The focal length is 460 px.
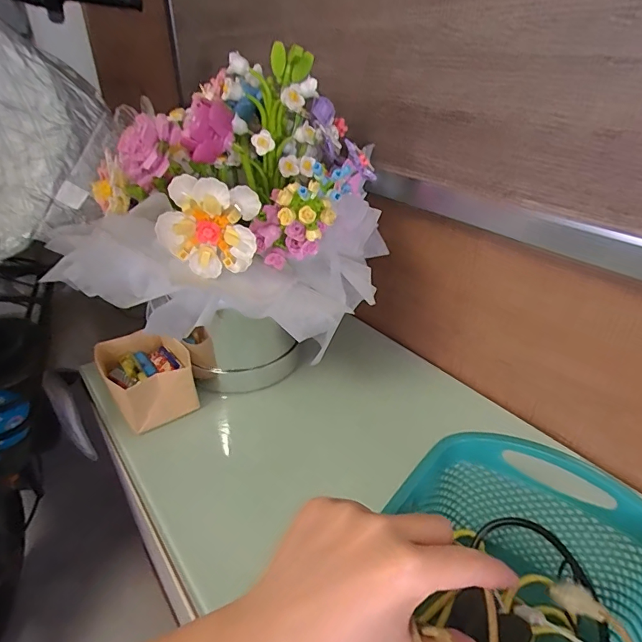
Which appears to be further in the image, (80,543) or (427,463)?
(80,543)

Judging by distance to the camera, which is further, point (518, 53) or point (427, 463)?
point (518, 53)

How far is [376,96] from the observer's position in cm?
55.3

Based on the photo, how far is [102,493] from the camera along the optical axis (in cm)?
98.5

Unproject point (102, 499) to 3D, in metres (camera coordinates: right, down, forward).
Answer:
(-0.469, 0.384, 0.983)

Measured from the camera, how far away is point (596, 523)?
1.115 feet

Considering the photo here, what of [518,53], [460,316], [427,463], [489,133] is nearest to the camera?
[427,463]

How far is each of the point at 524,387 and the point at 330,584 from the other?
0.415m

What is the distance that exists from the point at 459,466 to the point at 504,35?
1.245 ft

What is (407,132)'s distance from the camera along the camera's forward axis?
0.527m

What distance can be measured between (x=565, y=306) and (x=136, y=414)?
0.485 meters

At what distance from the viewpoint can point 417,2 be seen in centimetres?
46.1

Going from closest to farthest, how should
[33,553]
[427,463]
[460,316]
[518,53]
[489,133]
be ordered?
[427,463]
[518,53]
[489,133]
[460,316]
[33,553]

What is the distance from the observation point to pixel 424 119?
502mm

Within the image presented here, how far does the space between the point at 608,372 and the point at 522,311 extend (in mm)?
103

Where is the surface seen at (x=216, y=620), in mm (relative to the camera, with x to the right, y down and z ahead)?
(-50, 143, 219)

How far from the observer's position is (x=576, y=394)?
0.488 m

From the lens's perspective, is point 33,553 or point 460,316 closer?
point 460,316

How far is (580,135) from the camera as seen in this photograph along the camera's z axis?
38.3 centimetres

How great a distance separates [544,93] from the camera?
0.396 metres

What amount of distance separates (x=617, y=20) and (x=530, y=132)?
0.317 ft

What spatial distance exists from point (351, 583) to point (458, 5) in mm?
487

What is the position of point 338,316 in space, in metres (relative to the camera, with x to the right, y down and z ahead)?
(0.019, -0.005, 0.497)
